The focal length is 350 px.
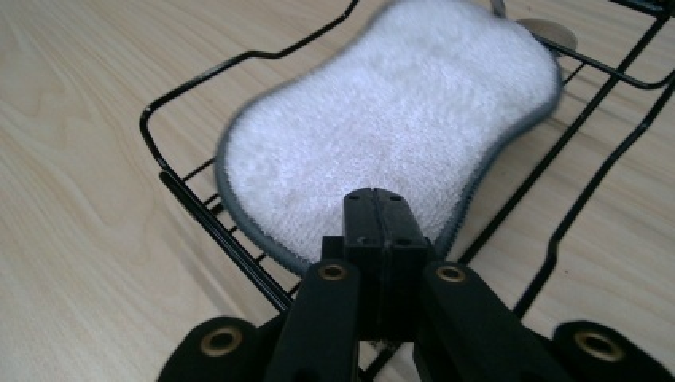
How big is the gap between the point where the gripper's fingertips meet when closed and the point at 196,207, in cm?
6.4

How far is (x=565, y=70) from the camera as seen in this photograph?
22.3 cm

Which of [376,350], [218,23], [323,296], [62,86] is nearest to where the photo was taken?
[323,296]

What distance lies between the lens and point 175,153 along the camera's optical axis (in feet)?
0.647

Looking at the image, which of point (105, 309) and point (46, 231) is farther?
point (46, 231)

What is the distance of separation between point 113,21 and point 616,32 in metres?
0.380

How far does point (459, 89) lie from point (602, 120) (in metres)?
0.113

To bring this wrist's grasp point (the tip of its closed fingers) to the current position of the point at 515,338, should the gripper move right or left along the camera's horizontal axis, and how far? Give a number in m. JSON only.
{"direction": "right", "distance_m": 0.018}

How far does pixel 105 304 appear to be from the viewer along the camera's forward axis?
151 millimetres

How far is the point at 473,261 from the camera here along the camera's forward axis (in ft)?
0.510

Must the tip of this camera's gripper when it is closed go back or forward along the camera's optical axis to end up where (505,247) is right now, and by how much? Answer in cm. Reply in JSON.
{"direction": "forward", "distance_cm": 4.6}

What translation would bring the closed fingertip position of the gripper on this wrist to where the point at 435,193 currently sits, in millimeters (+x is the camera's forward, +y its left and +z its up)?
(4, -24, 8)

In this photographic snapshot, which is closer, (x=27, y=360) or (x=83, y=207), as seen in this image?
(x=27, y=360)

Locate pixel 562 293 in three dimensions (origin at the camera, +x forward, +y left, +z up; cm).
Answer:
(14.6, -9.7, -4.3)

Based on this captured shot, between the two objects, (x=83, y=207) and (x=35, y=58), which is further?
(x=35, y=58)

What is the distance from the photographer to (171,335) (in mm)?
143

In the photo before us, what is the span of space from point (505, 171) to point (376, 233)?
12.9 cm

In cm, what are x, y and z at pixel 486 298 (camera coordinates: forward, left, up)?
(6.3, -2.7, -1.9)

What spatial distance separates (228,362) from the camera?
0.051 meters

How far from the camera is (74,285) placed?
6.17 inches

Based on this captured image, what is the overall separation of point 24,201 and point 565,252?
274mm

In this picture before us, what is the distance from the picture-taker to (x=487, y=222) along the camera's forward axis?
0.166 m

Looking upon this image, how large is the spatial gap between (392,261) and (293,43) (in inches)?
8.60

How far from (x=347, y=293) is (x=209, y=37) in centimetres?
25.7

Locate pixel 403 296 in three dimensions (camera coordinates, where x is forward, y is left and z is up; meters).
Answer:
(0.077, -0.015, -0.023)

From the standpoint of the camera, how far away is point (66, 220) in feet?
0.577

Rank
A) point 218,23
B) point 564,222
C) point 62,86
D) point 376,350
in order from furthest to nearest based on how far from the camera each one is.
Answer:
point 218,23 → point 62,86 → point 564,222 → point 376,350
